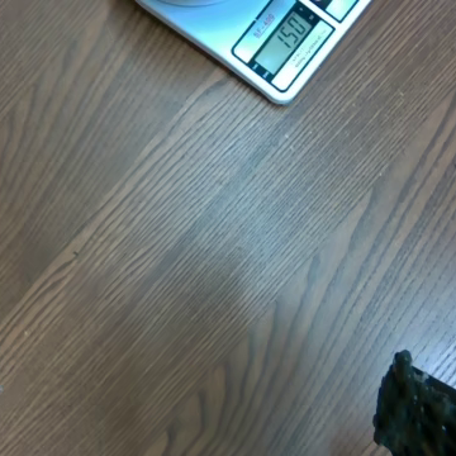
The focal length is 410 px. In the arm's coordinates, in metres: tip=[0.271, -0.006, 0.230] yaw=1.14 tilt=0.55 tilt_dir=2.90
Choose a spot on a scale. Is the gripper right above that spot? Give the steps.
Scale: at (271, 38)
Spot straight below the gripper: (220, 296)
Gap right in the image ≈ 0.041 m
Gap up in the image ≈ 0.207 m
Image right, in the arm's axes = (cos(yaw), sin(yaw)) = (cos(1.14), sin(1.14)) = (0.418, 0.909)
Image up, in the arm's axes = (-sin(yaw), cos(yaw)) = (-0.909, 0.418)
Move = gap right · image right + gap up · image up = 0.041 · (0.418, 0.909) + 0.207 · (-0.909, 0.418) = (-0.171, 0.124) m
New position = tip + move = (0.271, -0.006) + (-0.171, 0.124) = (0.100, 0.118) m
Length of the move = √((-0.171)² + 0.124²) = 0.211 m
Lined up (within 0.02 m)? 0.211 ≥ 0.02, so no
